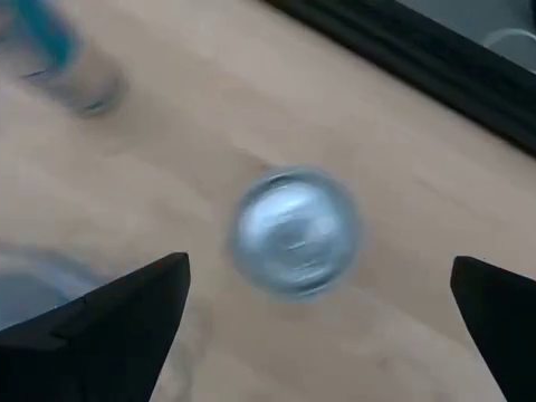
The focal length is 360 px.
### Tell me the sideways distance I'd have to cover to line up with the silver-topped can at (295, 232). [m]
left: 0.009

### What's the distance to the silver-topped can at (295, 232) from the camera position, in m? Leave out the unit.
0.162

